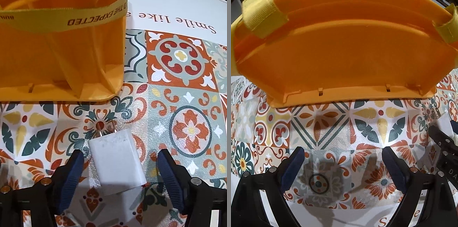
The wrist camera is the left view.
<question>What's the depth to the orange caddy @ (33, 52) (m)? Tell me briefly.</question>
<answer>The distance between the lens and the orange caddy @ (33, 52) is 0.092 m.</answer>
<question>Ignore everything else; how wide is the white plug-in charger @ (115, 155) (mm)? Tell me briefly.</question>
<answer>The span of the white plug-in charger @ (115, 155) from edge to edge is 35 mm.</answer>
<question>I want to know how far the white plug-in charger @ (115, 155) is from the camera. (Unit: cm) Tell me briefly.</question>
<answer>Along the camera's viewing axis, the white plug-in charger @ (115, 155) is 11.0 cm out.</answer>
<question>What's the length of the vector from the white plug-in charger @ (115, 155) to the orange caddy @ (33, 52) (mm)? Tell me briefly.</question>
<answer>The 3D distance between the white plug-in charger @ (115, 155) and the orange caddy @ (33, 52) comes to 102 mm.</answer>
